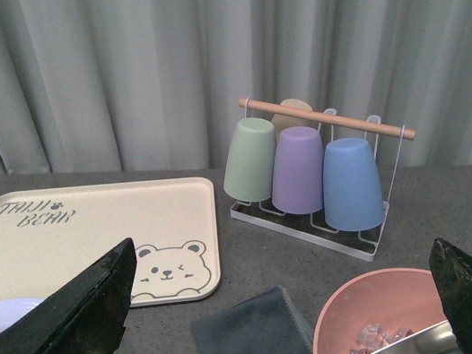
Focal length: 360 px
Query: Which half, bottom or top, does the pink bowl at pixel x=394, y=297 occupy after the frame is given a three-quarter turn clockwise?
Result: Top
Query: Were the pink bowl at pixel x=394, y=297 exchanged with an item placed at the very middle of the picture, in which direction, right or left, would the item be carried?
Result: Right
